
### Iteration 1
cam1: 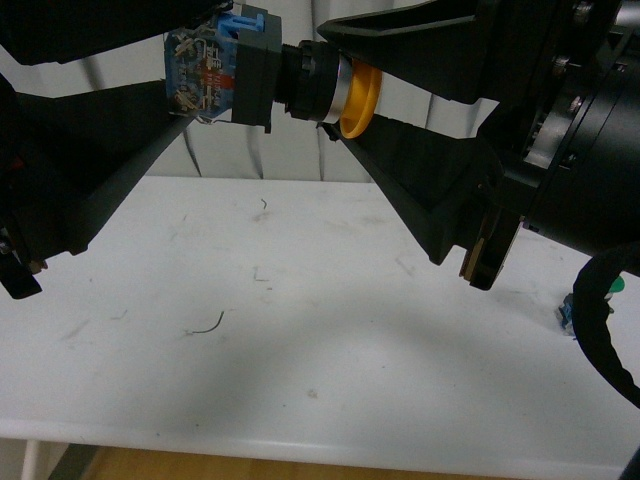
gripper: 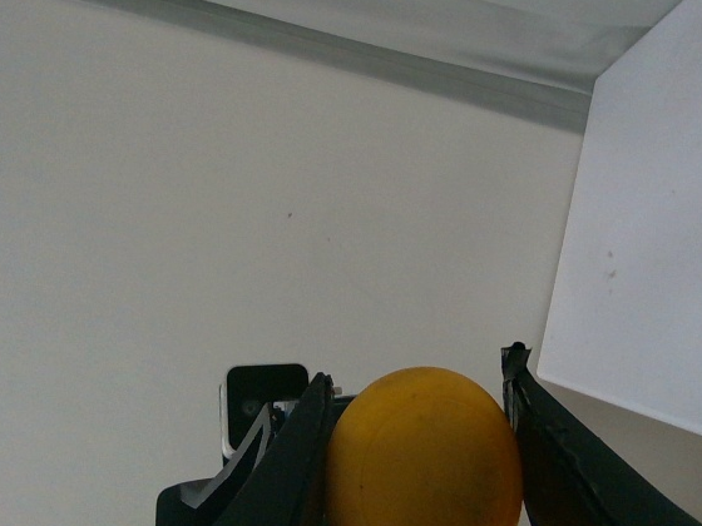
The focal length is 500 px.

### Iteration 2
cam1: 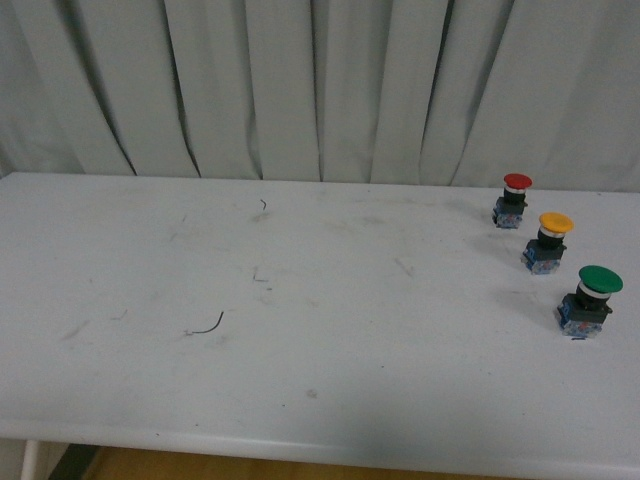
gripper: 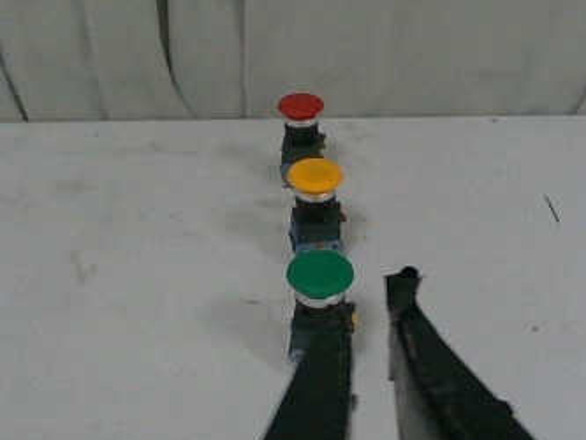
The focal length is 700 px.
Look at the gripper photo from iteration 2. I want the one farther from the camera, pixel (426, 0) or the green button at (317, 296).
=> Pixel (426, 0)
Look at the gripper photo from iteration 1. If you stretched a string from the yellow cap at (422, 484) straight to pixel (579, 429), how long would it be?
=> 1.0 inches
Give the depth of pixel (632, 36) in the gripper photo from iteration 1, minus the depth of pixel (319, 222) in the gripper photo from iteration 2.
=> 6.0 inches
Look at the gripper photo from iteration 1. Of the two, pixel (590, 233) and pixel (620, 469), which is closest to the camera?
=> Pixel (620, 469)
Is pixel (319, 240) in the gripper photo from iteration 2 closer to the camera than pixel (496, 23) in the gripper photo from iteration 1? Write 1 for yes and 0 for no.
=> 1
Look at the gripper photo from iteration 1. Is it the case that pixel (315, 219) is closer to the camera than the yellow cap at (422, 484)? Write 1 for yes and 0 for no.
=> 0
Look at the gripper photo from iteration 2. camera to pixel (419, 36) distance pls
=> 25.4 inches
